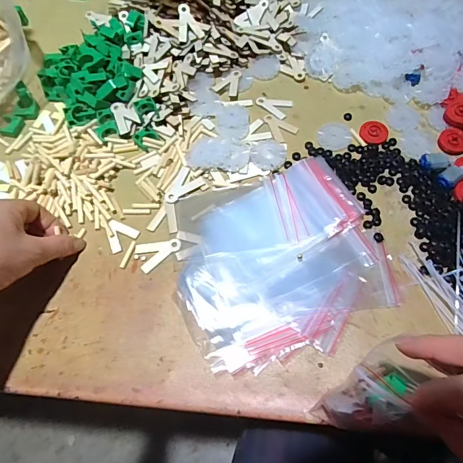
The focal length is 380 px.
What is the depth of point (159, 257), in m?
0.377
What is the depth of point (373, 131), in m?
0.440
